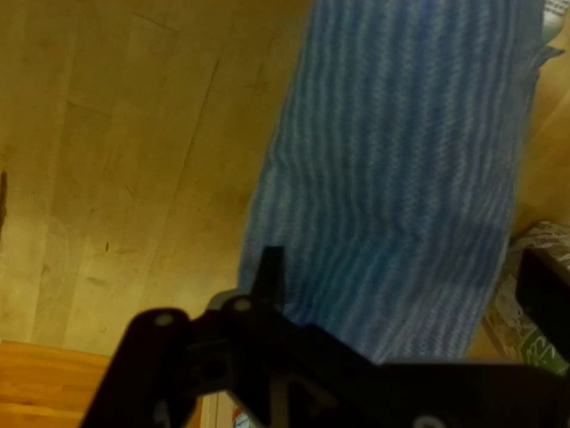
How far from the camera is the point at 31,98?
0.25 m

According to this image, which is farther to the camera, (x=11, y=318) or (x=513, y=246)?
(x=11, y=318)

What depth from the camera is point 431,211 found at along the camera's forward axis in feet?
0.43

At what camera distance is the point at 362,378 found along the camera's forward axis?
0.08m

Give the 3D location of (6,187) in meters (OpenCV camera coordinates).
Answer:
(-0.172, -0.016, 0.285)

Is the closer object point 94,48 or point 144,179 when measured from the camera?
point 94,48

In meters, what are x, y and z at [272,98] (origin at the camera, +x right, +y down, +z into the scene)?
(-0.007, -0.069, 0.261)

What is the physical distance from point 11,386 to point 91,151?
2004 mm

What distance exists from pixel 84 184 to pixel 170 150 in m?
0.06

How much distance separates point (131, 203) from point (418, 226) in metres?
0.22

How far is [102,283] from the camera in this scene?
336 mm

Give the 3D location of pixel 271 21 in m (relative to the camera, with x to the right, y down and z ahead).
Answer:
(-0.007, -0.104, 0.237)

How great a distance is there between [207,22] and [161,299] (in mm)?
211

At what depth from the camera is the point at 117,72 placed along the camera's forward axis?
0.814ft

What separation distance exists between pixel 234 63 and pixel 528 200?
234mm

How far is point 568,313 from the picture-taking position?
123mm

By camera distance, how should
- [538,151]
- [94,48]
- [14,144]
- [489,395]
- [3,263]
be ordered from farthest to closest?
1. [3,263]
2. [538,151]
3. [14,144]
4. [94,48]
5. [489,395]

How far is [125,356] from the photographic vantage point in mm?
97

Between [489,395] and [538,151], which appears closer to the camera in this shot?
[489,395]

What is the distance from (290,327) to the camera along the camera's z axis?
0.324ft

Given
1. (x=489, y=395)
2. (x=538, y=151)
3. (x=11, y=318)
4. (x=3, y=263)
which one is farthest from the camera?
(x=11, y=318)

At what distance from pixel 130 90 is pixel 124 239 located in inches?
4.31

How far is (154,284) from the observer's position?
13.38 inches
